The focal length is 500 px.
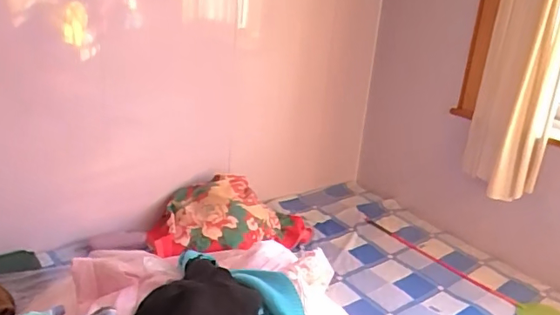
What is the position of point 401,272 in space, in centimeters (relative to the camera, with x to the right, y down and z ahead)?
(36.3, 34.4, 147.6)

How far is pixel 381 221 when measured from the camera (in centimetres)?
177.3

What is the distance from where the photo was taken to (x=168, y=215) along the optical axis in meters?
1.541

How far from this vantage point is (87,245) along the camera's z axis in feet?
4.767

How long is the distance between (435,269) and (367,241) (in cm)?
24.3

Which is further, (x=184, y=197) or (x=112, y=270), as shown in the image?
(x=184, y=197)

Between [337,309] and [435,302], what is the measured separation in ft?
1.207

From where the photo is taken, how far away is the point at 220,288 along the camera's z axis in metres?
0.864

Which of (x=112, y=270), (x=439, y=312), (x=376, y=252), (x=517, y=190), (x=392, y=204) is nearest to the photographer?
(x=112, y=270)

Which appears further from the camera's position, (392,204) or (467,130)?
(392,204)

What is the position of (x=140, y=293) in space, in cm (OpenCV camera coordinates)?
(-30.1, 29.5, 108.6)

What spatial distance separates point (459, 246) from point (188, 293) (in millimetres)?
1067

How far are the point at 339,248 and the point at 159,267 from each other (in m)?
0.693

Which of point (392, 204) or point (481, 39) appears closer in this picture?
point (481, 39)

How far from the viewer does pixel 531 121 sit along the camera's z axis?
1450 mm

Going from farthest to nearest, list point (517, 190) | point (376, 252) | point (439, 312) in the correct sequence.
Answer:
point (376, 252)
point (517, 190)
point (439, 312)

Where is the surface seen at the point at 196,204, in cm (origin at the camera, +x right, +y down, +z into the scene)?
(-26.0, 14.9, 156.6)

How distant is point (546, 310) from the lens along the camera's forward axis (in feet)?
4.359

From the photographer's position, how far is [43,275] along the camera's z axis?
1.244 m

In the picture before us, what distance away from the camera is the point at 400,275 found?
1.462m

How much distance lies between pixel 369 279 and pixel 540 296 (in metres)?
0.473

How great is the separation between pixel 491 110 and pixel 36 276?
55.60 inches

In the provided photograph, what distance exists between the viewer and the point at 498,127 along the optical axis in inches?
62.96
